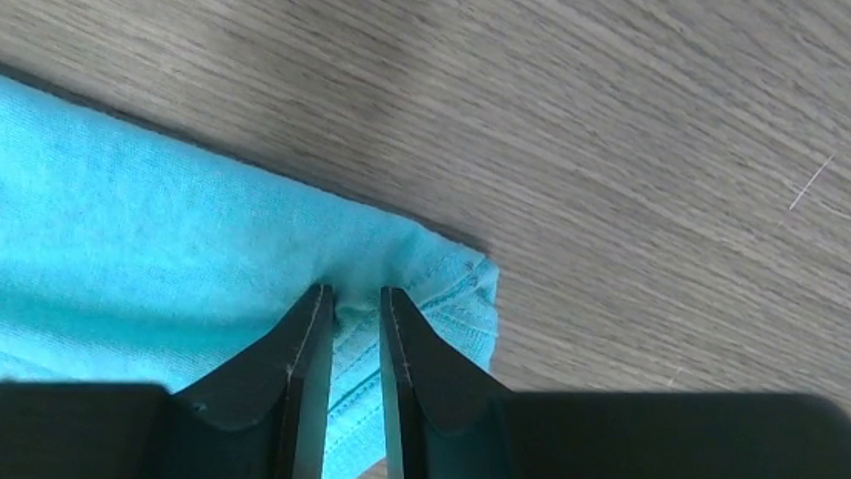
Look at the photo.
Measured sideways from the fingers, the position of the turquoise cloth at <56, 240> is 0.067 m left.
